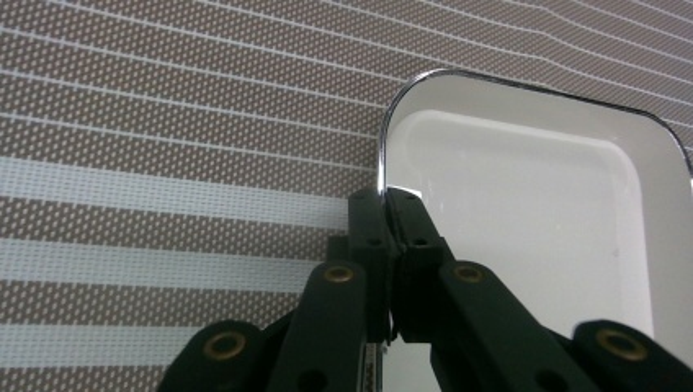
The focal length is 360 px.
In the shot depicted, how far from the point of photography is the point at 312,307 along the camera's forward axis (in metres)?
0.062

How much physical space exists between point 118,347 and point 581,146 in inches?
7.77

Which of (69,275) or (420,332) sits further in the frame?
(69,275)

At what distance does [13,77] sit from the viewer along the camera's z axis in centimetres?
10.3

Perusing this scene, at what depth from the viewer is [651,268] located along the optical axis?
0.541 feet

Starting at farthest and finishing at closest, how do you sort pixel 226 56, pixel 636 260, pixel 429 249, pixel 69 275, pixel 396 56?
pixel 636 260, pixel 396 56, pixel 226 56, pixel 69 275, pixel 429 249

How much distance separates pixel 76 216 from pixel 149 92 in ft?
0.144

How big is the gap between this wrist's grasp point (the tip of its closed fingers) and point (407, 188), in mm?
27

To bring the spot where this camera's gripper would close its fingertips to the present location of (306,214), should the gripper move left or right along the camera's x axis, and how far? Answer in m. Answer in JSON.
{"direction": "left", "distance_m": 0.024}

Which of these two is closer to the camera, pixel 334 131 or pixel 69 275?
pixel 69 275

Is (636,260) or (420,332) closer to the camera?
(420,332)

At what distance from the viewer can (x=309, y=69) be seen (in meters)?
0.131

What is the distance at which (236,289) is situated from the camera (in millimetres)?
114

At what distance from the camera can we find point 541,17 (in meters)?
0.169

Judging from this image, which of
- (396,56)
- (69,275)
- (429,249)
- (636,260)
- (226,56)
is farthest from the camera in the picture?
(636,260)

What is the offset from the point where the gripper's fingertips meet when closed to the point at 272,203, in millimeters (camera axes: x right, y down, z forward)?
(-35, -5, 7)

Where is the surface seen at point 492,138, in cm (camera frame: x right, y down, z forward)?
(6.1, -2.5, 14.9)

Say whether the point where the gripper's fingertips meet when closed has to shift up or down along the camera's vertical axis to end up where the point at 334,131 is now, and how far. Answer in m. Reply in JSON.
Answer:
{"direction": "up", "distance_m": 0.031}

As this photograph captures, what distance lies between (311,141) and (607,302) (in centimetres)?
14.8

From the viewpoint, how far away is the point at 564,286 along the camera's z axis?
15.1 cm

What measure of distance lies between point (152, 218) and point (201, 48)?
0.059 metres

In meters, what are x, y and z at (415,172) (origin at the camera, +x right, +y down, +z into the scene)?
(0.026, -0.009, 0.136)

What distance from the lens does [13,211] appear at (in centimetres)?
9.9

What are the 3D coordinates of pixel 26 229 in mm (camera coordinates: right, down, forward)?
(-91, 9, 100)

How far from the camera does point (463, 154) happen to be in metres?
0.144

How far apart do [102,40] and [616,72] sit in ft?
0.745

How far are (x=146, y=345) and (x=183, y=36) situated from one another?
99mm
